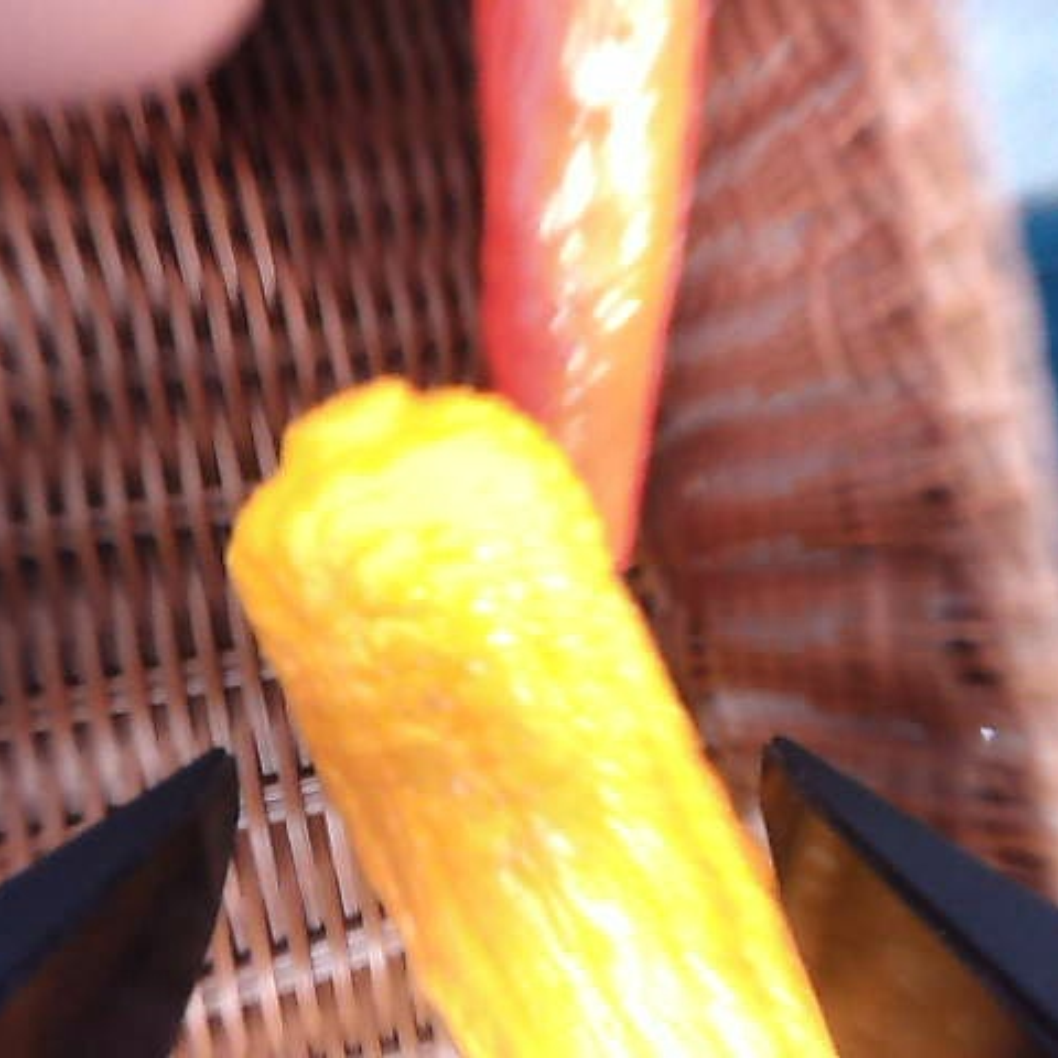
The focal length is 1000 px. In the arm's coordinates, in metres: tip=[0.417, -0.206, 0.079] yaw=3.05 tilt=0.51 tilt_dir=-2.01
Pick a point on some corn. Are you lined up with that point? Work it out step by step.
Corn: at (508, 772)
Spot straight below the gripper: (511, 770)
Gap right in the picture ~ -0.002 m
Gap up in the picture ~ 0.002 m
Picture right, in the arm's axes = (cos(yaw), sin(yaw)) = (cos(3.05), sin(3.05)) = (-0.996, 0.091)
Picture up, in the arm's axes = (-sin(yaw), cos(yaw)) = (-0.091, -0.996)
Move = gap right * picture right + gap up * picture up = -0.002 * (-0.996, 0.091) + 0.002 * (-0.091, -0.996) = (0.002, -0.002) m
New position = tip + move = (0.417, -0.206) + (0.002, -0.002) = (0.419, -0.208) m
Length of the move = sqrt(0.002**2 + (-0.002)**2) = 0.003 m
Lined up (within 0.02 m)? 0.003 < 0.02, so yes
